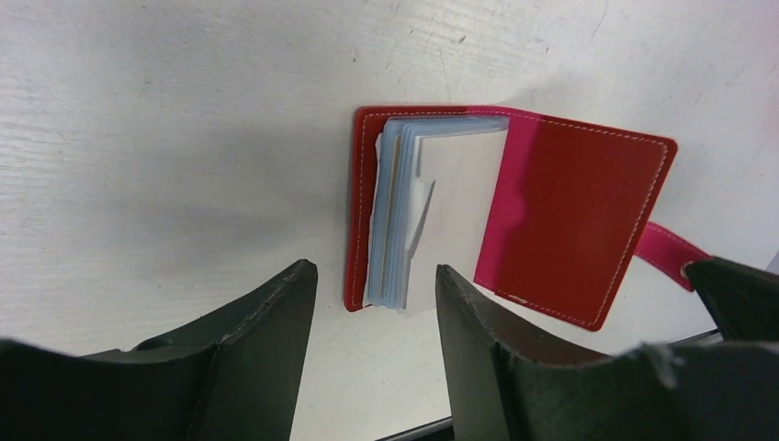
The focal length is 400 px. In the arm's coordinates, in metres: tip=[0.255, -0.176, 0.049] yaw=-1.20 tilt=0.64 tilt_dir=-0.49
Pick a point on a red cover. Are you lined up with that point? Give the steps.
Red cover: pixel (582, 170)
Where the gripper would land if it went straight down: (329, 221)
Offset right in the image ≈ 0.111 m
Offset up in the image ≈ 0.021 m
Image right, in the arm's axes = (cos(yaw), sin(yaw)) = (cos(-1.20), sin(-1.20)) = (0.362, -0.932)
Image up, in the arm's axes = (-sin(yaw), cos(yaw)) = (0.932, 0.362)
Move = offset right × image right + offset up × image up = 0.111 × (0.362, -0.932) + 0.021 × (0.932, 0.362) = (0.060, -0.096) m
Goal = tip + move = (0.255, -0.176) + (0.060, -0.096) = (0.315, -0.272) m
Length of the move = √(0.060² + (-0.096)²) = 0.113 m
Lined up (within 0.02 m)? 0.113 ≥ 0.02, so no
